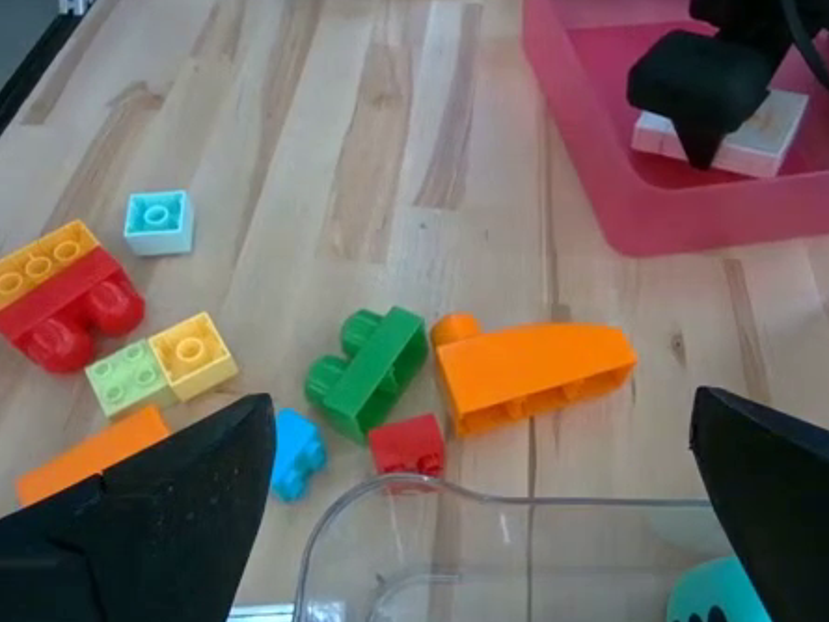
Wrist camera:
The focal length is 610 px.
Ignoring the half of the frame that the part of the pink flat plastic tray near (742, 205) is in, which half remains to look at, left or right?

left

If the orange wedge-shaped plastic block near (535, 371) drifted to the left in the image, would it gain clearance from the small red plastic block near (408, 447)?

no

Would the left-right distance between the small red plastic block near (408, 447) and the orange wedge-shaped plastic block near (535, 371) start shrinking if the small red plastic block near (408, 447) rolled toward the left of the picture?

no

